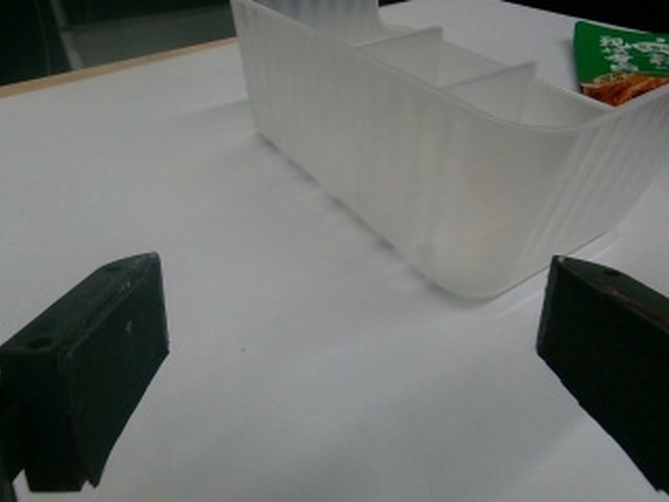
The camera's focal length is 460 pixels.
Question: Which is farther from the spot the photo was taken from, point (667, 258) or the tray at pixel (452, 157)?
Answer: point (667, 258)

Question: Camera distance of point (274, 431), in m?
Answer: 0.165

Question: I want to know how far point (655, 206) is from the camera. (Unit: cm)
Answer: 27.9

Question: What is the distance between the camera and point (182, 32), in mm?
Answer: 1651

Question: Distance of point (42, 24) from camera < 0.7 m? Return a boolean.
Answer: false

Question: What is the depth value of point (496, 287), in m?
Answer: 0.206

